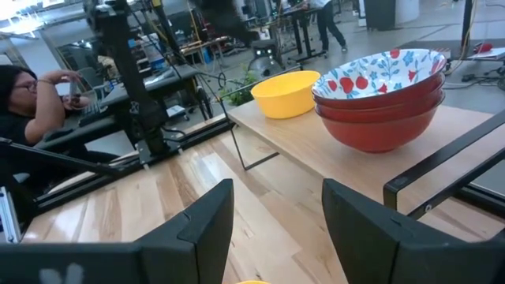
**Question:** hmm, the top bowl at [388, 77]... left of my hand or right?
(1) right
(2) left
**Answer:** 1

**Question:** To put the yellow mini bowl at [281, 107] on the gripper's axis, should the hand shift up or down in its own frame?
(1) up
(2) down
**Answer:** 2

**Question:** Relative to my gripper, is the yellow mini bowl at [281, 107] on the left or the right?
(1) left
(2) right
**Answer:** 2

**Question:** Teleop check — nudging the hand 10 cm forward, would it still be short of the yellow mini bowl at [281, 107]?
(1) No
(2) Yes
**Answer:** 2

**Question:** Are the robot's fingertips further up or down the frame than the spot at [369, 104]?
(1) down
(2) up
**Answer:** 1

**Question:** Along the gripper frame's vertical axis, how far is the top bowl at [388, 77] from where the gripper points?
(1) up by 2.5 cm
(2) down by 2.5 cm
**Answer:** 1

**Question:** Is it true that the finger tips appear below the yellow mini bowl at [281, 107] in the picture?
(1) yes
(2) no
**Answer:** 1

